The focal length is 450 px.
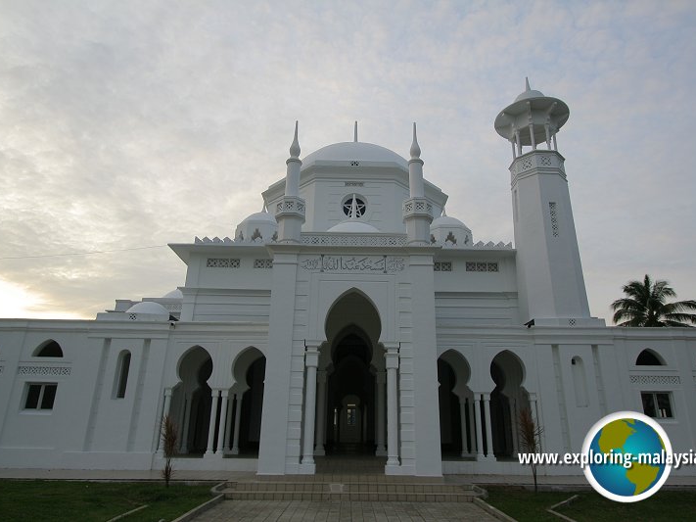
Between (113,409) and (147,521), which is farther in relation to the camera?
(113,409)

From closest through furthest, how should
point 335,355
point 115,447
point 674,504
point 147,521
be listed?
1. point 147,521
2. point 674,504
3. point 115,447
4. point 335,355

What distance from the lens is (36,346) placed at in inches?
609

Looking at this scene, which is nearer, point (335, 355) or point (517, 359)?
point (517, 359)

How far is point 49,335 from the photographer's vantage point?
1550 centimetres

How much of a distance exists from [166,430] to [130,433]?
3508 mm

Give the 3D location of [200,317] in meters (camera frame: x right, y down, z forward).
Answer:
(-5.84, 2.25, 18.23)

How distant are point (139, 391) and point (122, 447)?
5.44ft

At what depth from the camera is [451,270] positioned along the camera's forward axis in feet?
61.0

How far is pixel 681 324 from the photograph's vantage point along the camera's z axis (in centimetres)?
2484

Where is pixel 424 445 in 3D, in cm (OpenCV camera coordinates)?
(199, 478, 1174)

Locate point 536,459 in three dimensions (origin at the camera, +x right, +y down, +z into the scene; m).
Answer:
(5.08, 5.33, 12.02)

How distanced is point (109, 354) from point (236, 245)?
604 centimetres

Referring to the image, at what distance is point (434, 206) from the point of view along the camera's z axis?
21.2m

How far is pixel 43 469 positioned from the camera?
45.6ft

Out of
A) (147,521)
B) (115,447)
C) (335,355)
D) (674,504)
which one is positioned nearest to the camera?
(147,521)

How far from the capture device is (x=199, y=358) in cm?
1679

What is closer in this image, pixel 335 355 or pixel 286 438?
pixel 286 438

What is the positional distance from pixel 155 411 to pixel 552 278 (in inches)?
551

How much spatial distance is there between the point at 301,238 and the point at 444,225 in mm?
8594

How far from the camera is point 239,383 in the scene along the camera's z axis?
15455mm

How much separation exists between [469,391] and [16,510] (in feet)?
39.7

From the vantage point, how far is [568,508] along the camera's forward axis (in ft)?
31.1
